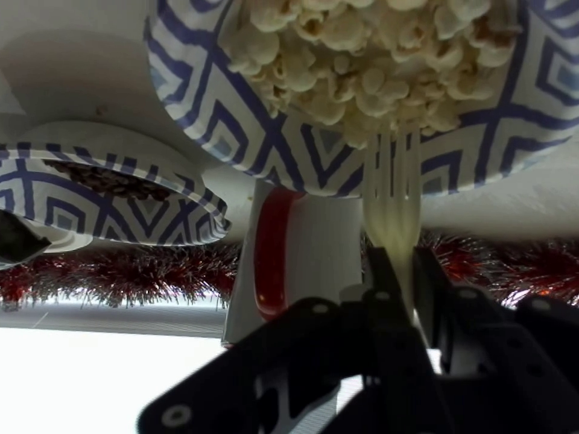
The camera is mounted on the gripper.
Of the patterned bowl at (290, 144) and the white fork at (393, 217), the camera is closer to the white fork.
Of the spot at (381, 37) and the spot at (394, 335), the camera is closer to the spot at (394, 335).
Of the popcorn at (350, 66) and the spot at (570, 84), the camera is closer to the spot at (570, 84).
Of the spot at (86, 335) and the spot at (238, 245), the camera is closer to the spot at (238, 245).
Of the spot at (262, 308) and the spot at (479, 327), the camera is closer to the spot at (479, 327).
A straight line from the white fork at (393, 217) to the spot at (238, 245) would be 0.282 metres long.
